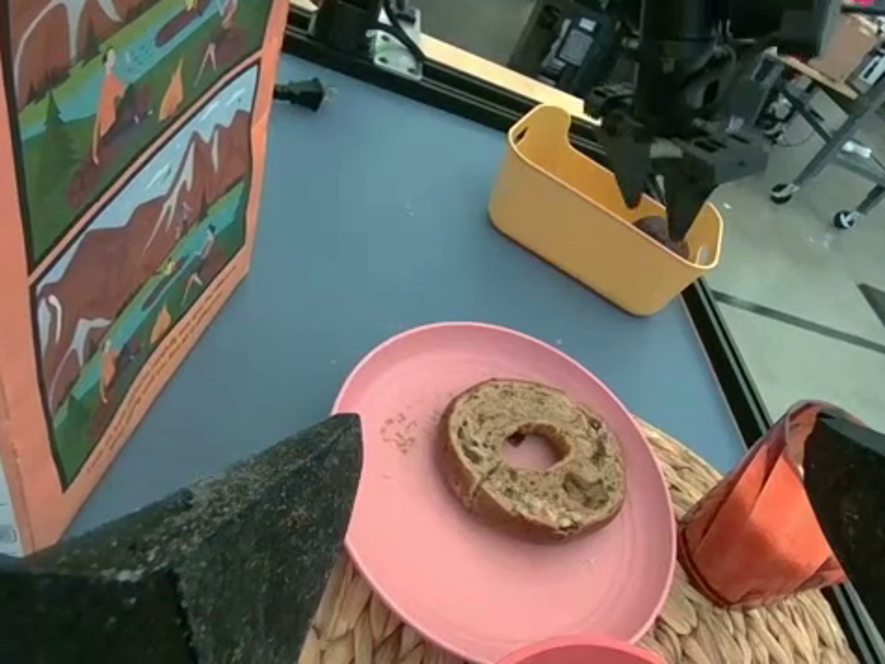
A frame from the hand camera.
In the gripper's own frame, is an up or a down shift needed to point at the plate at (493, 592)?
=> Down.
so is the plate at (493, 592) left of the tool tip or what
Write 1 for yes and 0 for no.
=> 1
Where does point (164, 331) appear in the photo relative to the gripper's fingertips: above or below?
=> Above.
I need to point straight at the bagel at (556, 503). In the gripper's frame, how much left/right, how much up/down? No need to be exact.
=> Right: 1 cm, down: 13 cm.
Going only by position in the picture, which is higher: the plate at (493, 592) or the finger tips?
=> The finger tips.
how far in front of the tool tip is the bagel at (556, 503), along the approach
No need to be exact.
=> 16 cm.
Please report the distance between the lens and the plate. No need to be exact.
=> 28 cm.
